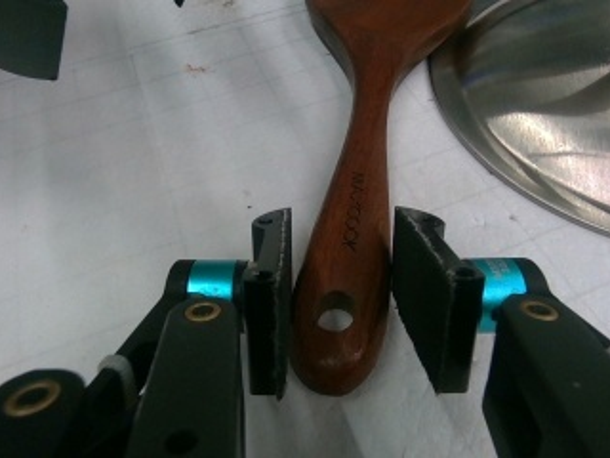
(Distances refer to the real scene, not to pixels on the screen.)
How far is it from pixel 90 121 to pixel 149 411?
0.138 metres

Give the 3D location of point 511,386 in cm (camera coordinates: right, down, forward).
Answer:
(3.1, 2.4, 6.3)

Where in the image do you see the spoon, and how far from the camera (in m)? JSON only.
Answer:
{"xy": [374, 115], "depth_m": 0.129}

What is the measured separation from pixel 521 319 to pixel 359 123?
3.14 inches

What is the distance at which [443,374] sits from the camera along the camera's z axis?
0.226 ft

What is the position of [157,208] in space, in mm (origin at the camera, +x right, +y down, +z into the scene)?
(-47, -6, 131)

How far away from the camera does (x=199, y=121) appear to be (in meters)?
0.152

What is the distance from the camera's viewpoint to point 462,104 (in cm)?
14.7

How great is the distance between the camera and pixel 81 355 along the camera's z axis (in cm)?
10.7

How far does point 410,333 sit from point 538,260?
2.32 inches

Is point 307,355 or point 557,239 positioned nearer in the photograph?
point 307,355

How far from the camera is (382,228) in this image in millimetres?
97

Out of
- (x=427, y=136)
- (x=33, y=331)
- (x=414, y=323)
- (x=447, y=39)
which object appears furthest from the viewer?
(x=447, y=39)

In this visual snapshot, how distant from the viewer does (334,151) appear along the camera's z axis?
142 mm

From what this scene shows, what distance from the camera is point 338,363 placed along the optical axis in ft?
0.290

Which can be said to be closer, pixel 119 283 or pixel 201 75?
pixel 119 283

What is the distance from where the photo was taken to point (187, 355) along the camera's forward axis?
0.185 feet

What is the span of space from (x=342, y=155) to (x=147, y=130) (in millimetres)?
77
